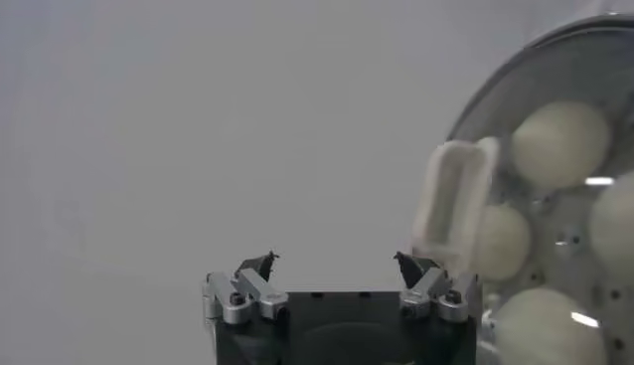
Estimate depth: the spot at 125,103. A rough figure will do.
Answer:
52 centimeters
What is the distance between the camera and the spot at 114,231? A rough figure will do.
Answer:
50 centimeters
Who's closer to the camera, the spot at 329,46 or the spot at 170,328?
Answer:
the spot at 170,328
What's the range from the camera to the spot at 385,192? A rough figure will do.
Answer:
60 centimeters
Guess how far the spot at 288,131 is from the lens. A rough figure will do.
Answer:
57 centimeters
Distance from the spot at 246,152 to the spot at 288,131? A rough figure will do.
Answer:
8 centimeters
